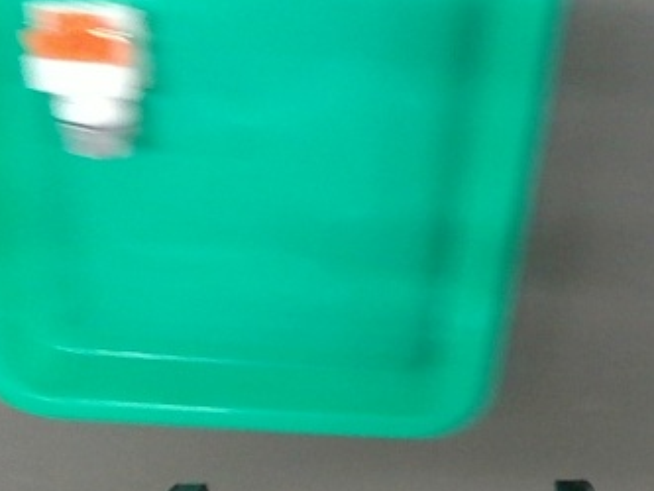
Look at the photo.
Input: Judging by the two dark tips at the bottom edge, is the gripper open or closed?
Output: The gripper looks open, since its two tips are well apart.
Input: Compute the depth of pixel (499, 429) in camera coordinates. Give it in mm.
Output: 445
Input: Depth estimate for the green tray at (525, 75), please. Give it in mm.
Output: 317
Input: How far from the camera would you say the spot at (85, 75) is in mm?
Output: 334
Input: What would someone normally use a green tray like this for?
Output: It is normally used for holding or carrying small items.
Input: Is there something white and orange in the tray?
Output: Yes, near the top left.
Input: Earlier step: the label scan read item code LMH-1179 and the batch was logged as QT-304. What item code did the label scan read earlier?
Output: LMH-1179
